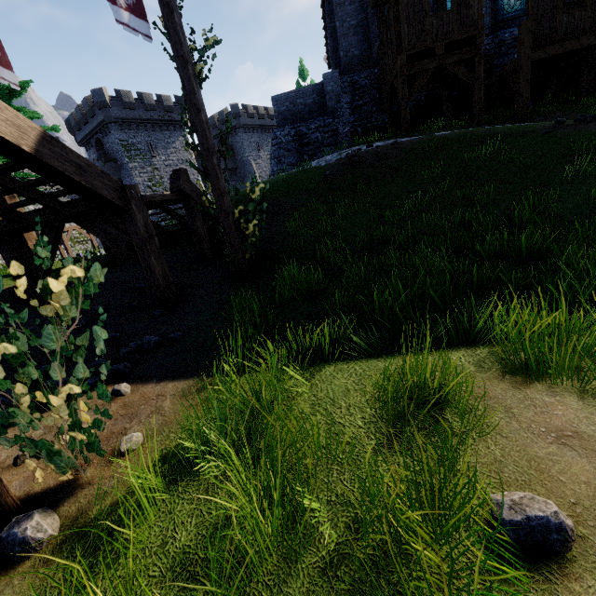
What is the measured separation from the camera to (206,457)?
2.34m

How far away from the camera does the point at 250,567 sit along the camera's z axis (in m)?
1.51

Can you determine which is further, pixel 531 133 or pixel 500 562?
pixel 531 133

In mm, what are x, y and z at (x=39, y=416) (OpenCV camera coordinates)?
(-1929, 886, 2225)

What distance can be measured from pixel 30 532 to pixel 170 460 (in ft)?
2.83

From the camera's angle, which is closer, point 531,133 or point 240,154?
point 531,133

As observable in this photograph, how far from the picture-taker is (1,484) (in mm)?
2125

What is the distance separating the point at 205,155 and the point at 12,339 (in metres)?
5.75

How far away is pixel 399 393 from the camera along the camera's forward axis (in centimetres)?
257

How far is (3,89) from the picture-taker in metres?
9.49

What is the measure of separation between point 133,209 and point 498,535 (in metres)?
6.68

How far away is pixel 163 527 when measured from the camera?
1.87 m

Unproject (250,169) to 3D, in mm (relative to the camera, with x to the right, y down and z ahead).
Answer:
(-7935, -21762, 50281)

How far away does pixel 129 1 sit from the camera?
6414 mm

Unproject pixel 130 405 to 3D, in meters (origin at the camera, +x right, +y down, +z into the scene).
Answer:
(-1.84, 1.18, 3.28)

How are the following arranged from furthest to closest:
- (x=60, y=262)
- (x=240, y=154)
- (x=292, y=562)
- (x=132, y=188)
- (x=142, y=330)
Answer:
1. (x=240, y=154)
2. (x=60, y=262)
3. (x=132, y=188)
4. (x=142, y=330)
5. (x=292, y=562)

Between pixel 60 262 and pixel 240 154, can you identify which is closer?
pixel 60 262

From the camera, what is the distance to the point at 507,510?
1443 mm

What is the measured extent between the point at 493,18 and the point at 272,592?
25.6 meters

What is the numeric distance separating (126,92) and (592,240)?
4441cm

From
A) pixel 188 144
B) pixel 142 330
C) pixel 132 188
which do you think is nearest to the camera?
pixel 142 330

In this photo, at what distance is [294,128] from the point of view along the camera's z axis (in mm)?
18656

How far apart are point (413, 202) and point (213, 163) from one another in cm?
543
